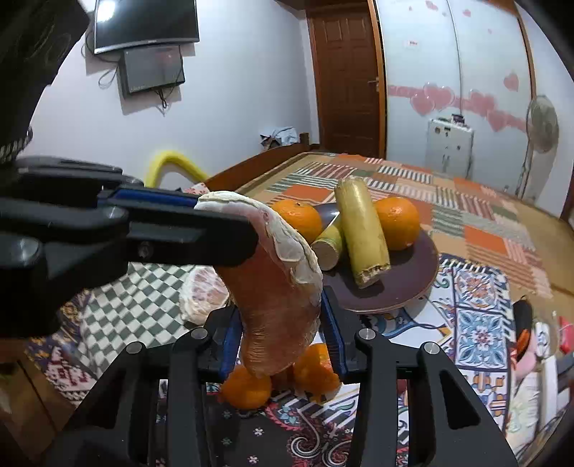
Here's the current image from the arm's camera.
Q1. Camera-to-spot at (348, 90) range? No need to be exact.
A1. 2.1 m.

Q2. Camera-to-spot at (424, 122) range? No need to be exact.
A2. 1.4 m.

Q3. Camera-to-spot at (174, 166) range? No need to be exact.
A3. 1.3 m.

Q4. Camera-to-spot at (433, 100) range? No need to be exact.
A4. 1.3 m.

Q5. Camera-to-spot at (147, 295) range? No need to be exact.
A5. 0.2 m.

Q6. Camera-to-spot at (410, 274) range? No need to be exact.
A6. 0.2 m.

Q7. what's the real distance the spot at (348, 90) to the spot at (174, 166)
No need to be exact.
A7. 2.1 m.

